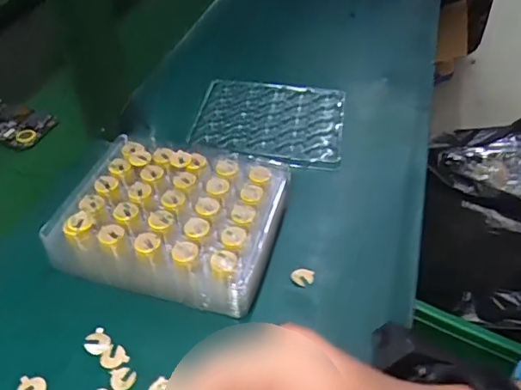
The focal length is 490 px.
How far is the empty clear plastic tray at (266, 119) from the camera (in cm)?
57.7
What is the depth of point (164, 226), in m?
0.413
